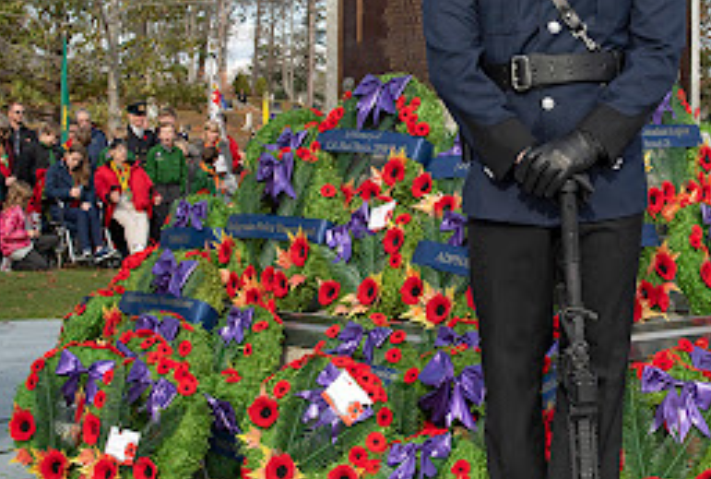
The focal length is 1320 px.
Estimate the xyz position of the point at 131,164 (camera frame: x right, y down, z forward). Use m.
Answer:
(-2.80, -0.96, 17.04)

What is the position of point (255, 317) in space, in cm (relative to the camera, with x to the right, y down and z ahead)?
(-35, 27, 480)

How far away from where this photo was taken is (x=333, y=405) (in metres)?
4.16

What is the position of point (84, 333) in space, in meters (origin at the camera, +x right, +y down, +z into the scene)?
(-1.04, 0.36, 5.28)

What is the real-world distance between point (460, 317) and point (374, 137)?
0.94m

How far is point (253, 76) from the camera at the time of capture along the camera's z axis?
7604cm

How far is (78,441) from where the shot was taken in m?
4.66

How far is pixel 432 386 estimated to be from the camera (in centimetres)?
419

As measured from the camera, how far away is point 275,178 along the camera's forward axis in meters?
5.27

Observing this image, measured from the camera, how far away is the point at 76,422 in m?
4.68

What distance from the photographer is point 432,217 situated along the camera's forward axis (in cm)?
473

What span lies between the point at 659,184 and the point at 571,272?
1.46 meters

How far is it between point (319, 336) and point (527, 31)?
5.38ft

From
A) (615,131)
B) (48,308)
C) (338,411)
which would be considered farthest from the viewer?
(48,308)

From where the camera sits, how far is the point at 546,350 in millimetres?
3718

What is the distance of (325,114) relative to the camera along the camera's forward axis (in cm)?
531

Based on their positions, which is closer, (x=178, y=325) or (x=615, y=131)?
(x=615, y=131)

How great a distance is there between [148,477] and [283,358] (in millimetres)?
715

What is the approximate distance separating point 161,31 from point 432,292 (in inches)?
1209

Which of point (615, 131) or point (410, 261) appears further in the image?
point (410, 261)

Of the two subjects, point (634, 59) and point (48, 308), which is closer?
point (634, 59)

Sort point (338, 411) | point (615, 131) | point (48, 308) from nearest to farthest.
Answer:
point (615, 131) → point (338, 411) → point (48, 308)

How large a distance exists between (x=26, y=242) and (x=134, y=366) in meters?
12.5
